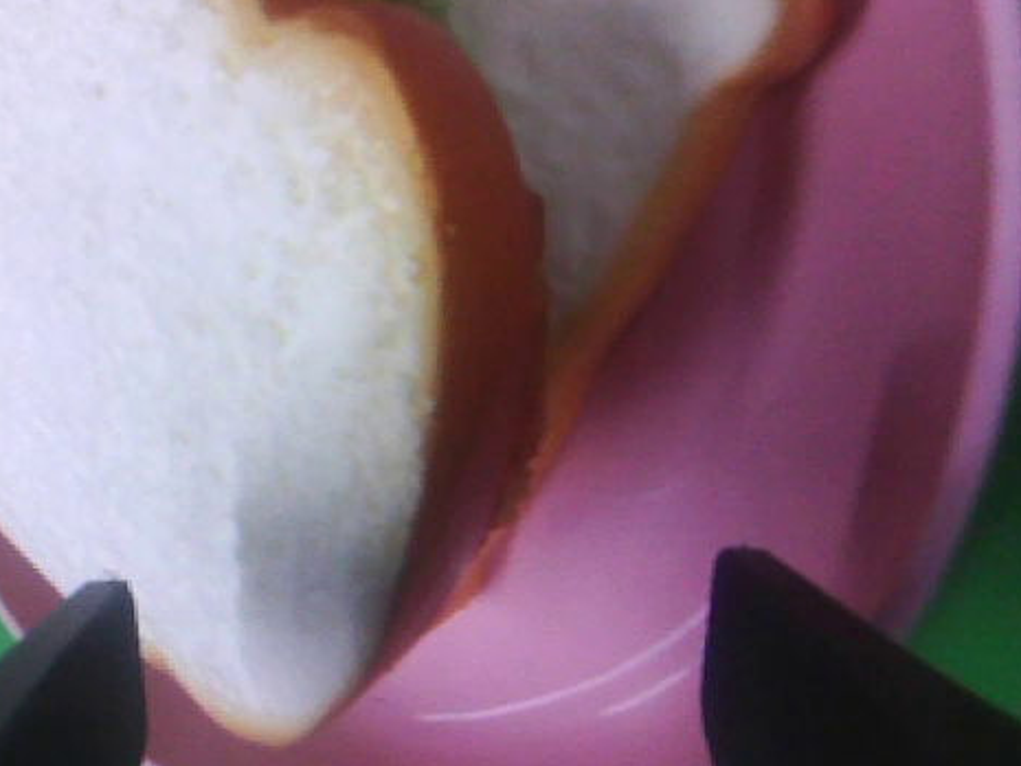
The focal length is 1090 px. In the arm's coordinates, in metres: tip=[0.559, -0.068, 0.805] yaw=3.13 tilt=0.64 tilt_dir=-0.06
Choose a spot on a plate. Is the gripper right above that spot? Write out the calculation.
Plate: pixel (800, 404)
Where the gripper would land: (633, 462)
Offset right in the picture ≈ 0.024 m
Offset up in the picture ≈ 0.016 m
Picture right, in the arm's axes = (cos(yaw), sin(yaw)) = (cos(3.13), sin(3.13)) = (-1.000, 0.012)
Picture up, in the arm's axes = (-sin(yaw), cos(yaw)) = (-0.012, -1.000)
Move = offset right · picture right + offset up · picture up = 0.024 · (-1.000, 0.012) + 0.016 · (-0.012, -1.000) = (-0.024, -0.016) m
Goal = tip + move = (0.559, -0.068) + (-0.024, -0.016) = (0.535, -0.084) m
Length of the move = √((-0.024)² + (-0.016)²) = 0.029 m
Lined up (within 0.02 m)? 0.029 ≥ 0.02, so no
